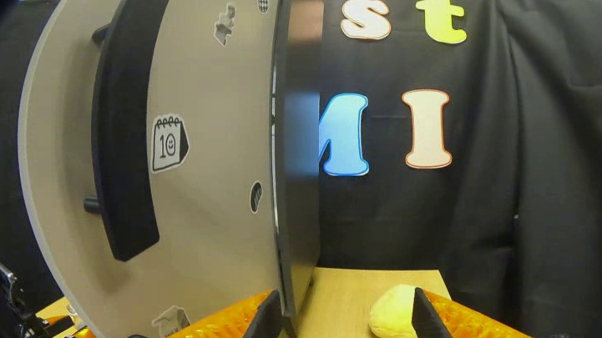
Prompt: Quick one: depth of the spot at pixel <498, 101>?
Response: 67.8 cm

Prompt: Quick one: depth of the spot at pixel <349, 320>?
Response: 50.6 cm

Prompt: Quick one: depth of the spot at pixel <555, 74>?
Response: 48.7 cm

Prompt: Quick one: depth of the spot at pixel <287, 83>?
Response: 37.5 cm

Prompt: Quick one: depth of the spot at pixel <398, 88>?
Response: 77.5 cm

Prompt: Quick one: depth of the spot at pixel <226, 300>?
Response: 25.0 cm

